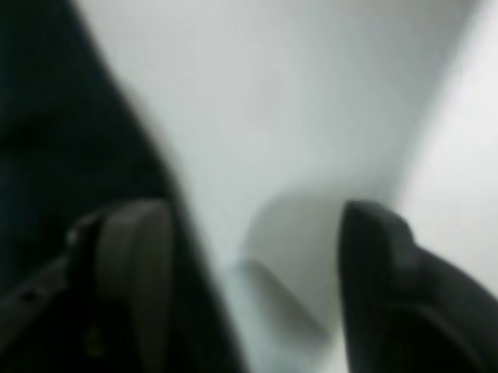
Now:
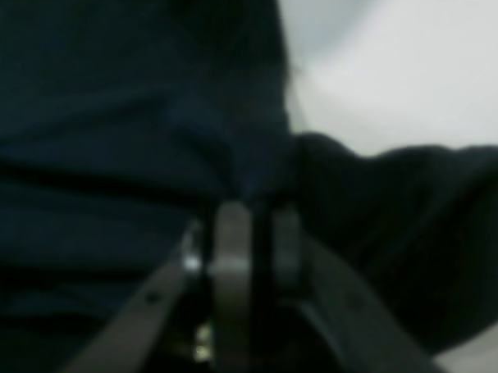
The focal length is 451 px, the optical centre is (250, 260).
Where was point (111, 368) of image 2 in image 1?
on the gripper
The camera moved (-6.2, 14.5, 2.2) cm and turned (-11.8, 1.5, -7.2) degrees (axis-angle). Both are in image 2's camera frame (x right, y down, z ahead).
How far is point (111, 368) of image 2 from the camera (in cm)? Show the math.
Match in image 1: it moves with the camera, so can't triangulate
Depth: about 6.8 cm
